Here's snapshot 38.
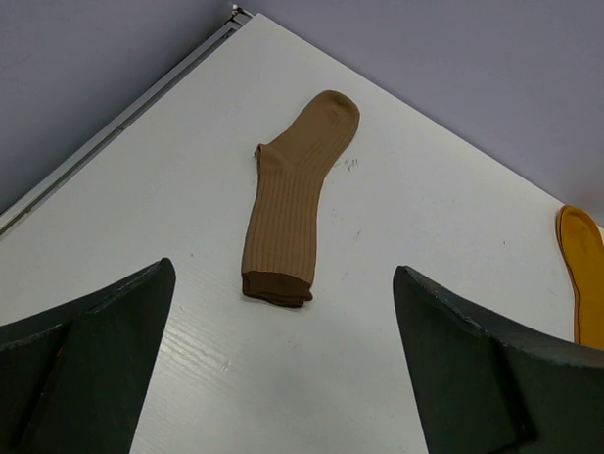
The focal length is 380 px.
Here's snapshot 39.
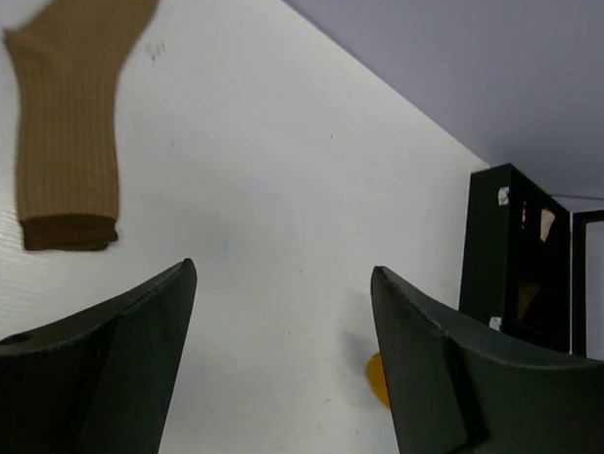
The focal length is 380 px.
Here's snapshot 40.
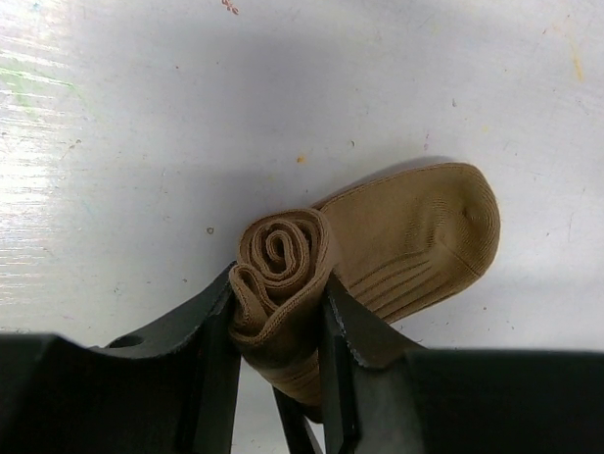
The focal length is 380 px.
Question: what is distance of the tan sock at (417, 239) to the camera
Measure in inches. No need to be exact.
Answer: 7in.

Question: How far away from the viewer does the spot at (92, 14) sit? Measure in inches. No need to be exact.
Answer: 4in.

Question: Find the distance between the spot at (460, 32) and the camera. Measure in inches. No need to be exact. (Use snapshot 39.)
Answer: 20in.

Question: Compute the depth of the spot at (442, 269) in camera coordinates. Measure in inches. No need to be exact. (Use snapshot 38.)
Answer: 19in.

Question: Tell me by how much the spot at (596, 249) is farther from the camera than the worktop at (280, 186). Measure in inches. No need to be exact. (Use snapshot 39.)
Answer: 11in.

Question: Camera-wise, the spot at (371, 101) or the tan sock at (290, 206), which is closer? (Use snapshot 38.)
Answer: The tan sock at (290, 206).

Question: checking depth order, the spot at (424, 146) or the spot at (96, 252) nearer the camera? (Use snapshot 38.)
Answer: The spot at (96, 252).

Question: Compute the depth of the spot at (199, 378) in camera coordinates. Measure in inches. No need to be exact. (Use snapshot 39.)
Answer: 15in.

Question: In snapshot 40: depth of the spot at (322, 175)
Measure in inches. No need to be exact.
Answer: 6in.

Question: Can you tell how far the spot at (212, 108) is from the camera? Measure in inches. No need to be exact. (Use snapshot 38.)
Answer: 19in.

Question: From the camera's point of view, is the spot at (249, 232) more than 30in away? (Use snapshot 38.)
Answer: No.

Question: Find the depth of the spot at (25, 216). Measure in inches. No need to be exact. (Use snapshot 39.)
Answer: 12in.

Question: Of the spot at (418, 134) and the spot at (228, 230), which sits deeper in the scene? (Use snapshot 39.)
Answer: The spot at (418, 134).

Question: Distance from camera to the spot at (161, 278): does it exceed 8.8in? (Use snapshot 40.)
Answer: No.

